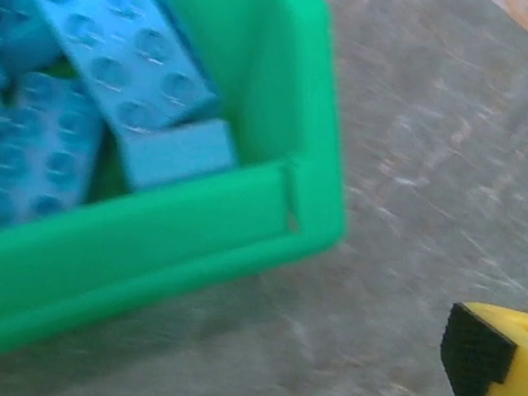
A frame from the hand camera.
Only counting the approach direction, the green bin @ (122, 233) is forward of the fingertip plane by 3.4 cm.
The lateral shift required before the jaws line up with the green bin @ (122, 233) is 1.7 cm to the left.
